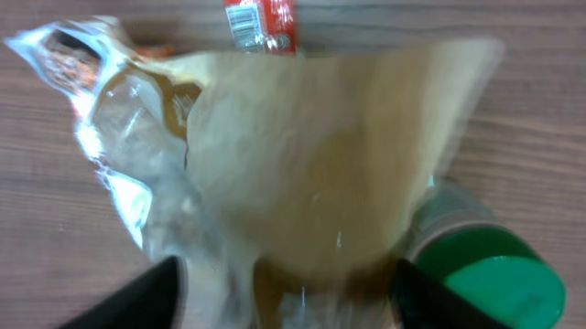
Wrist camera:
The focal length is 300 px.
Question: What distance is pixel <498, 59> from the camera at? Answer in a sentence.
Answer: The estimated depth of pixel <498, 59> from the camera is 0.173m.

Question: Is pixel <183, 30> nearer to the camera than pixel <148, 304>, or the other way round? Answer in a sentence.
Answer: Between pixel <148, 304> and pixel <183, 30>, the one more in the foreground is pixel <148, 304>.

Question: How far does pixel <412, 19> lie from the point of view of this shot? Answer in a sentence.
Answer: The z-distance from the camera to pixel <412, 19> is 0.167m.

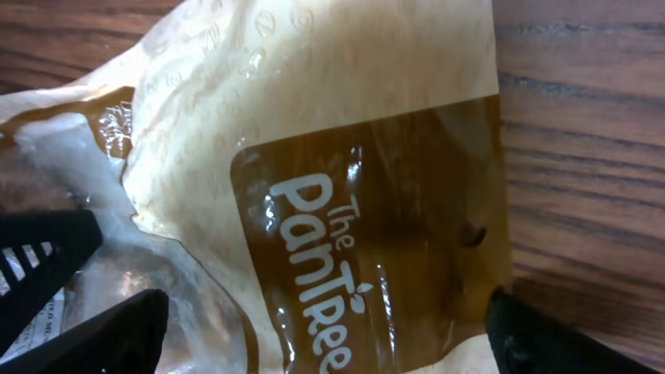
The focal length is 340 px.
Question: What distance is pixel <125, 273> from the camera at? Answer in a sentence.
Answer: The estimated depth of pixel <125, 273> from the camera is 0.117m.

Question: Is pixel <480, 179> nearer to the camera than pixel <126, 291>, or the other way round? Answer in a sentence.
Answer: Between pixel <126, 291> and pixel <480, 179>, the one more in the foreground is pixel <480, 179>.

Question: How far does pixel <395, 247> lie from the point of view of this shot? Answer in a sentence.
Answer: The z-distance from the camera to pixel <395, 247> is 0.087m.

